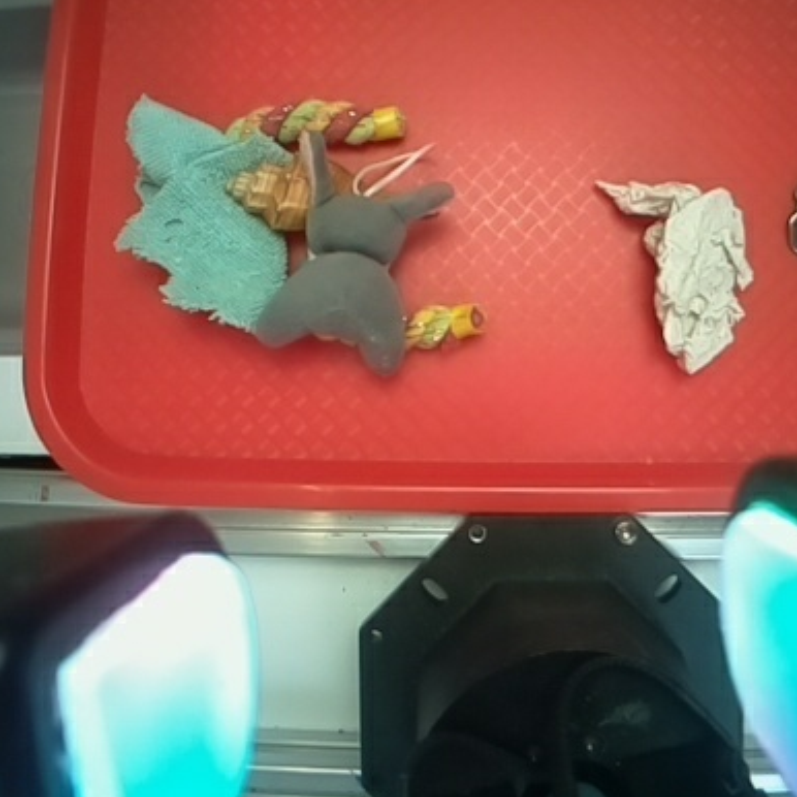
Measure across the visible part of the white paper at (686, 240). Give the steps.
Physical size ≈ 6.8 cm
Edges: (663, 184), (730, 342)
Apparent size = √((730 − 663)² + (342 − 184)²) = 172 px
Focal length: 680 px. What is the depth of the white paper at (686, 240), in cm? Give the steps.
Depth = focal length × physical size / apparent size = 680 × 6.8 / 172 = 26.9 cm
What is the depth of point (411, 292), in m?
0.285
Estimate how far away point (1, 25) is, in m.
0.290
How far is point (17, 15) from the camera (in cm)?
29.1
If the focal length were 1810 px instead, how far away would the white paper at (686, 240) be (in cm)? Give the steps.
Depth = focal length × physical size / apparent size = 1810 × 6.8 / 172 = 71.6 cm
